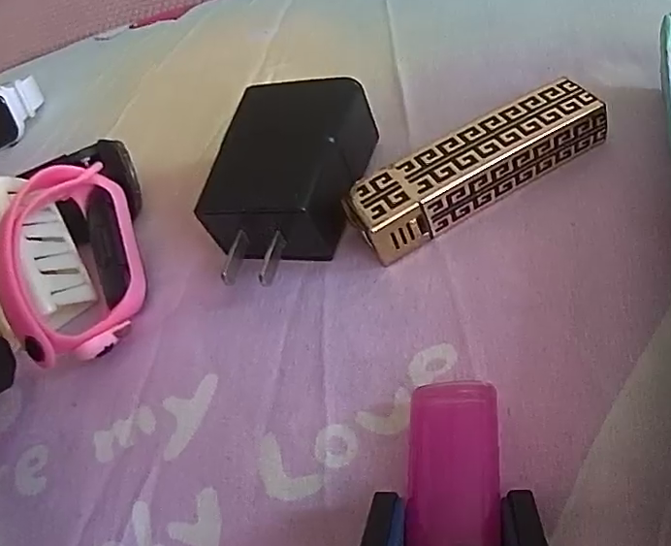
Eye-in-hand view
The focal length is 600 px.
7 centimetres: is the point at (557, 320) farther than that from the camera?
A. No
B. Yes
B.
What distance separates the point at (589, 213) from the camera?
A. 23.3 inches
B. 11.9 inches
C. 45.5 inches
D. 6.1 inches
D.
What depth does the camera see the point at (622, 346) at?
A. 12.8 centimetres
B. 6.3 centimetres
A.
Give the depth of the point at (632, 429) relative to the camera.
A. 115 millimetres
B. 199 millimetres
A.
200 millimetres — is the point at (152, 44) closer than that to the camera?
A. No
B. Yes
A.
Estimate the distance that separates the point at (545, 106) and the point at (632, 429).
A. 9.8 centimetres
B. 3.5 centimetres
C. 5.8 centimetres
A.
